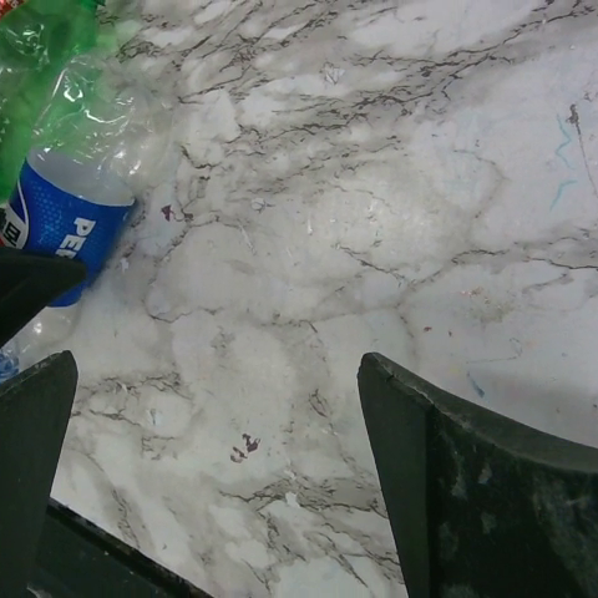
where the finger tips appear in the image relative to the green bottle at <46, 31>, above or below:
below
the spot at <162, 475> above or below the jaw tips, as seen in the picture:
below
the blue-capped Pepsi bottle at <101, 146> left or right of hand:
left
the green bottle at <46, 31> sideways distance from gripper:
left: 10 cm
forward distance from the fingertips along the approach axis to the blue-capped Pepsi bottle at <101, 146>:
18 cm
